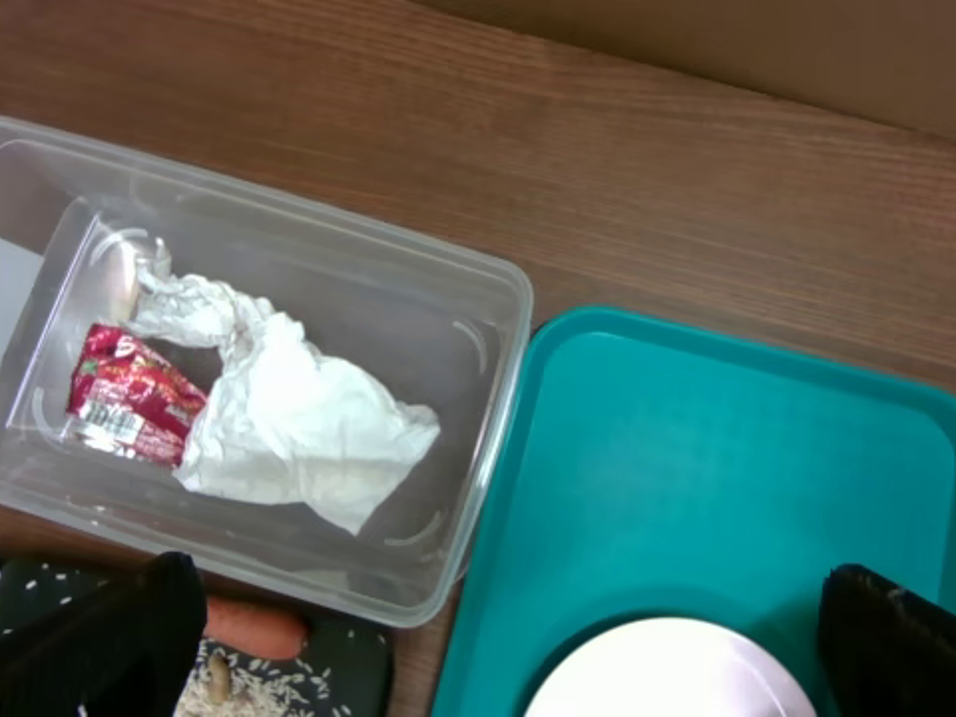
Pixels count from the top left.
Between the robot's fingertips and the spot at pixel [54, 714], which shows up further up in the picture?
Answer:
the robot's fingertips
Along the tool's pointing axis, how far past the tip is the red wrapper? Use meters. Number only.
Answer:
0.260
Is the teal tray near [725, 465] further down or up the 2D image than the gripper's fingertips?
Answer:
up
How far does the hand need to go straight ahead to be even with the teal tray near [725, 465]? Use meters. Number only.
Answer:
0.271
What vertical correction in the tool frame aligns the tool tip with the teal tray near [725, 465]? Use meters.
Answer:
0.170 down
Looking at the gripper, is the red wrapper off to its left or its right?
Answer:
left
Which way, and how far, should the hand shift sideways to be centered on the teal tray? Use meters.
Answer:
0.135 to the right
